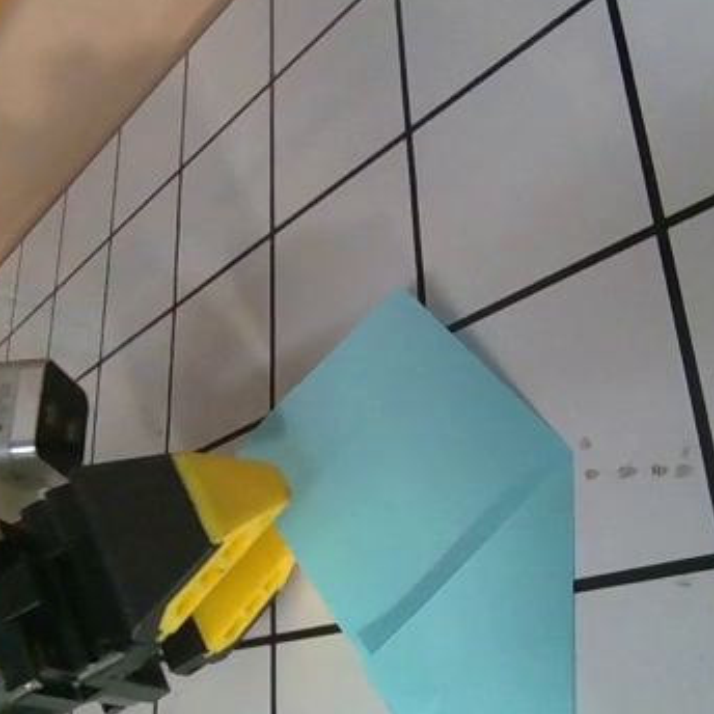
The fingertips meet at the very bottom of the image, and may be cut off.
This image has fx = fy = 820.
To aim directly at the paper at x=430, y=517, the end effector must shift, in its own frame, down.
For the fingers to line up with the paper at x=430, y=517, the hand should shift 1.9 cm to the right.
